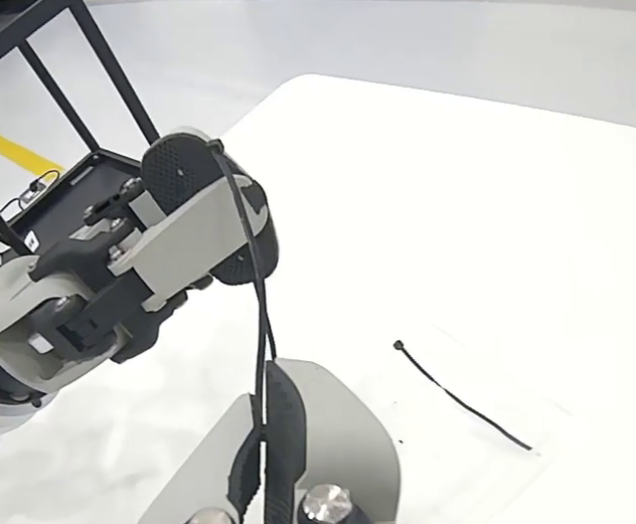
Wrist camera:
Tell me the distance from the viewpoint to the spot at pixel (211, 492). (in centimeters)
8
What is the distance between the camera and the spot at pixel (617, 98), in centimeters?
152
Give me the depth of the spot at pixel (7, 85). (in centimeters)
315
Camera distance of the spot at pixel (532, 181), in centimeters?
41
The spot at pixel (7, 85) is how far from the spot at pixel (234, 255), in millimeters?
3721
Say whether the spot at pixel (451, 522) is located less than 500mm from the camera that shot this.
Yes.
